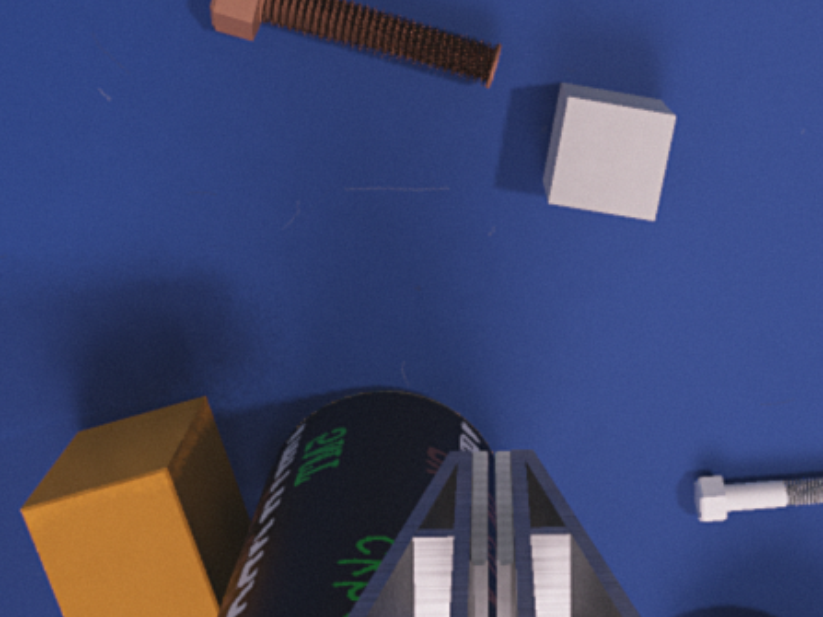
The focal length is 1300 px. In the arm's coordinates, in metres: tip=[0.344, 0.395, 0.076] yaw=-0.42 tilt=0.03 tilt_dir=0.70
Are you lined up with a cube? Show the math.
Cube: at (608, 151)
Spot straight below the gripper: (484, 247)
Offset right in the picture: about 0.025 m
Offset up in the picture: about 0.025 m
Picture right, in the arm's axes = (cos(yaw), sin(yaw)) = (cos(-0.42), sin(-0.42)) = (0.913, -0.408)
Picture up, in the arm's axes = (-sin(yaw), cos(yaw)) = (0.408, 0.913)
Move = offset right * picture right + offset up * picture up = 0.025 * (0.913, -0.408) + 0.025 * (0.408, 0.913) = (0.033, 0.013) m
Goal = tip + move = (0.344, 0.395) + (0.033, 0.013) = (0.377, 0.408) m
Distance to move = sqrt(0.033^2 + 0.013^2) = 0.035 m
Lined up (within 0.02 m)? 0.035 >= 0.02, so no
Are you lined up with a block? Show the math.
Block: at (140, 522)
Spot straight below the gripper: (484, 247)
Offset right in the picture: about -0.067 m
Offset up in the picture: about -0.043 m
Picture right, in the arm's axes = (cos(yaw), sin(yaw)) = (cos(-0.42), sin(-0.42)) = (0.913, -0.408)
Picture up, in the arm's axes = (-sin(yaw), cos(yaw)) = (0.408, 0.913)
Move = offset right * picture right + offset up * picture up = -0.067 * (0.913, -0.408) + (-0.043) * (0.408, 0.913) = (-0.079, -0.012) m
Goal = tip + move = (0.344, 0.395) + (-0.079, -0.012) = (0.265, 0.383) m
Distance to move = sqrt((-0.079)^2 + (-0.012)^2) = 0.080 m
Lined up (within 0.02 m)? 0.080 >= 0.02, so no
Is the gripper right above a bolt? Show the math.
Bolt: at (334, 19)
Spot straight below the gripper: (484, 247)
Offset right in the picture: about -0.029 m
Offset up in the picture: about 0.051 m
Picture right, in the arm's axes = (cos(yaw), sin(yaw)) = (cos(-0.42), sin(-0.42)) = (0.913, -0.408)
Picture up, in the arm's axes = (-sin(yaw), cos(yaw)) = (0.408, 0.913)
Move = offset right * picture right + offset up * picture up = -0.029 * (0.913, -0.408) + 0.051 * (0.408, 0.913) = (-0.006, 0.058) m
Goal = tip + move = (0.344, 0.395) + (-0.006, 0.058) = (0.338, 0.453) m
Distance to move = sqrt((-0.006)^2 + 0.058^2) = 0.058 m
Lined up (within 0.02 m)? 0.058 >= 0.02, so no
